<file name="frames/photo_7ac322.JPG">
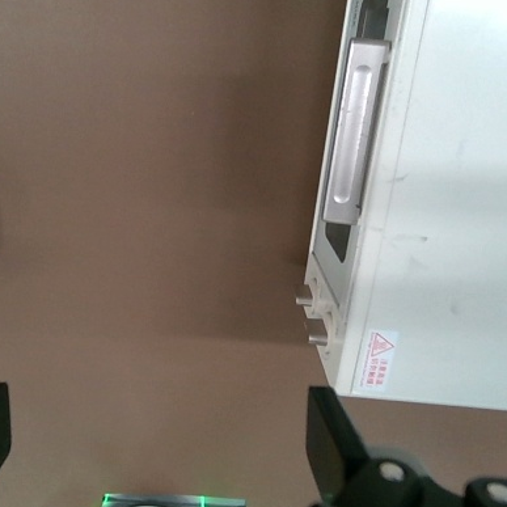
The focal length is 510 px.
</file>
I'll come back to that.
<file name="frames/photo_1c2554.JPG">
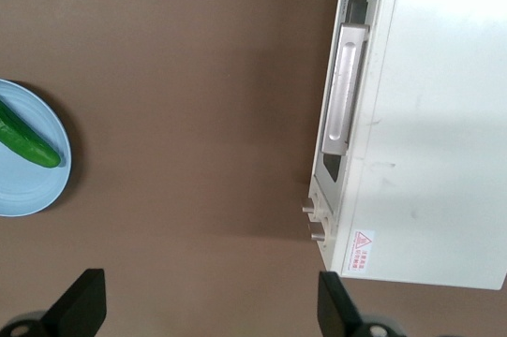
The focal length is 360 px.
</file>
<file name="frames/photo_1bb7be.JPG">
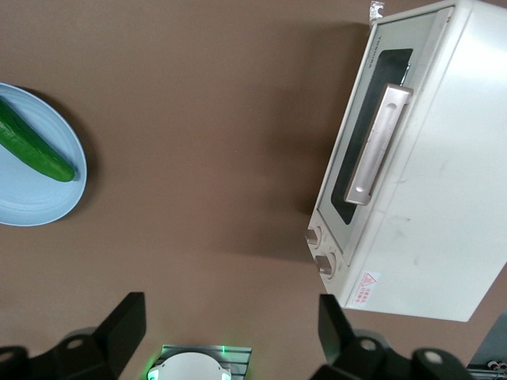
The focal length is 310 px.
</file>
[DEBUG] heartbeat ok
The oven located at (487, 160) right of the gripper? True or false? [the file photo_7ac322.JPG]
true
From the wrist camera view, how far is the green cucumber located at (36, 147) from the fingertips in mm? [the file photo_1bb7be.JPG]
I estimate 436 mm.
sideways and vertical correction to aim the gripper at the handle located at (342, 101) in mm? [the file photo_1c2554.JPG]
You'd go 111 mm right and 72 mm up.
